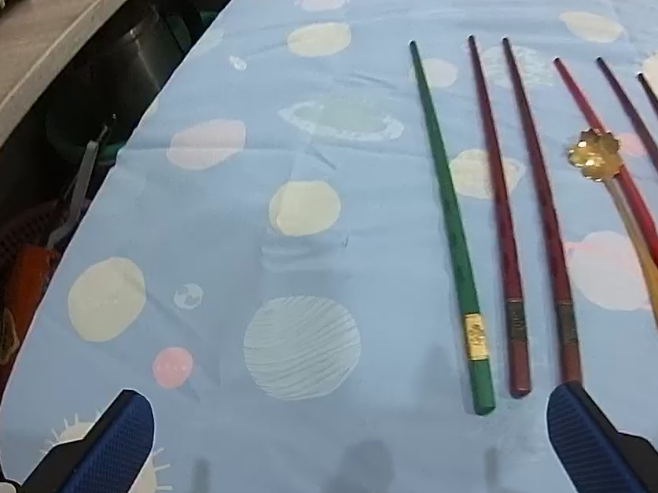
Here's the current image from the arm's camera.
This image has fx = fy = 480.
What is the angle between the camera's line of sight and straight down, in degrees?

Around 36°.

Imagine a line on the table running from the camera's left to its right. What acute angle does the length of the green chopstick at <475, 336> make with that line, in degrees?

Around 87°.

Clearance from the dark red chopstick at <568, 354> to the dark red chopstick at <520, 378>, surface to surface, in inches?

Around 0.5 in.

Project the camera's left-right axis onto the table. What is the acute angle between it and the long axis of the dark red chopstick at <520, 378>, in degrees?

Around 85°.

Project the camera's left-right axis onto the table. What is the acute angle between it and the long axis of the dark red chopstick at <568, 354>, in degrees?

Around 84°.

